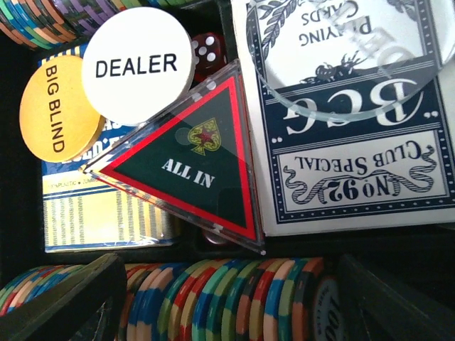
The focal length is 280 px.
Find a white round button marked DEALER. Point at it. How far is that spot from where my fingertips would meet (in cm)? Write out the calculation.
Where the fingertips would meet: at (230, 270), depth ~ 9.5 cm
White round button marked DEALER: at (138, 67), depth ~ 10.6 cm
Forward = object depth - fingertip depth = 10.6 - 9.5 = 1.1 cm
Right of the fingertips ~ -3.5 cm
Down from the fingertips ~ -7.4 cm
Total distance = sqrt(forward**2 + right**2 + down**2) = sqrt(1.1**2 + (-3.5)**2 + (-7.4)**2) = 8.3 cm
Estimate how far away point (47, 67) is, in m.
0.124
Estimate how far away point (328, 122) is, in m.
0.090
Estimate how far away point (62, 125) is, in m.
0.119
